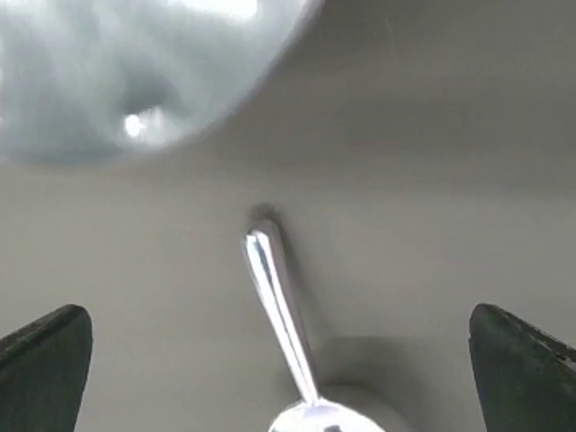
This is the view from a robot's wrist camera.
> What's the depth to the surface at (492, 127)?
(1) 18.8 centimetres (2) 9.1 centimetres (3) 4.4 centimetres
1
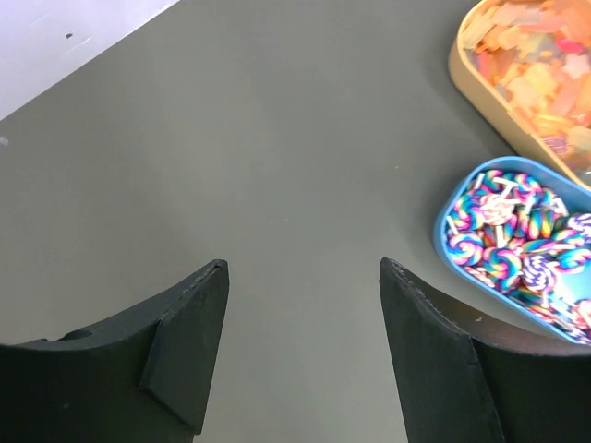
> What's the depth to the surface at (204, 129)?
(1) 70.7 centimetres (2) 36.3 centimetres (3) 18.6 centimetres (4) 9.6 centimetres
2
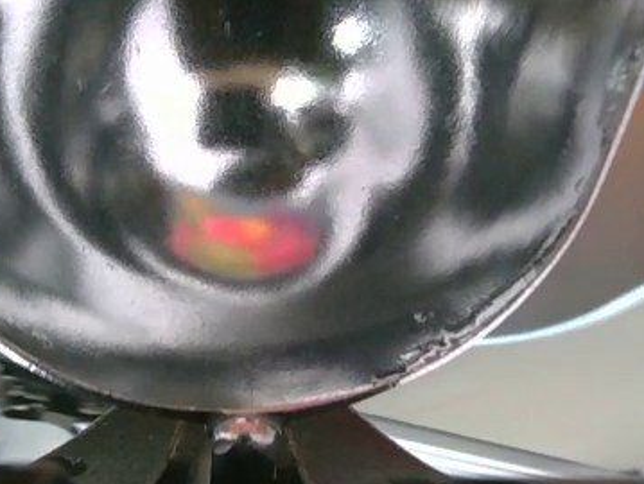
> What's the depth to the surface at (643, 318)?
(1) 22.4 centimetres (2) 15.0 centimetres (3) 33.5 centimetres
1
